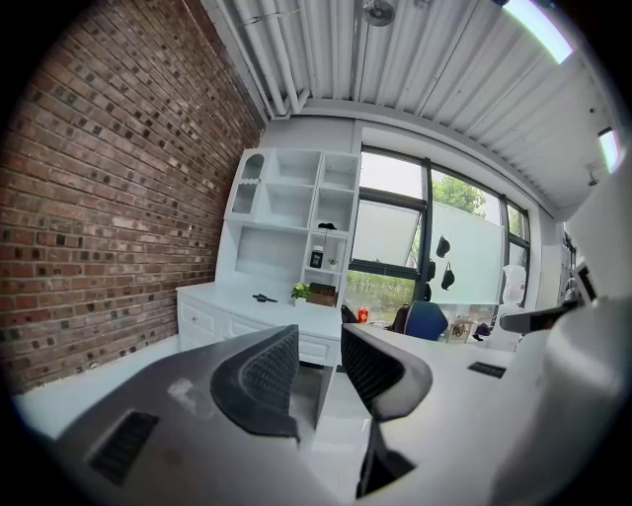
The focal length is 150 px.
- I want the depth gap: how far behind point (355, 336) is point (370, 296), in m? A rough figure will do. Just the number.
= 1.50
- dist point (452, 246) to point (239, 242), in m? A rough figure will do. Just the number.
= 2.44
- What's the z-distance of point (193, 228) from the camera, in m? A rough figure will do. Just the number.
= 0.87
